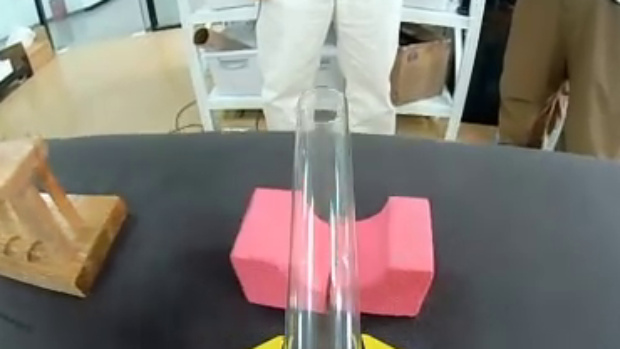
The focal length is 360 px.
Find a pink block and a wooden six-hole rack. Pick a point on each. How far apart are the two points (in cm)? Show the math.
Pink block: at (397, 235), depth ≈ 14.5 cm
Wooden six-hole rack: at (47, 239), depth ≈ 14.6 cm
Difference across the image ≈ 18.2 cm
Depth difference = 14.6 - 14.5 = 0.1 cm
Total distance = √(difference across the image² + depth difference²) = √(18.2² + 0.1²) = 18.2 cm
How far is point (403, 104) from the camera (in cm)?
144.6
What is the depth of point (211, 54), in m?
1.28
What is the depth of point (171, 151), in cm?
25.0
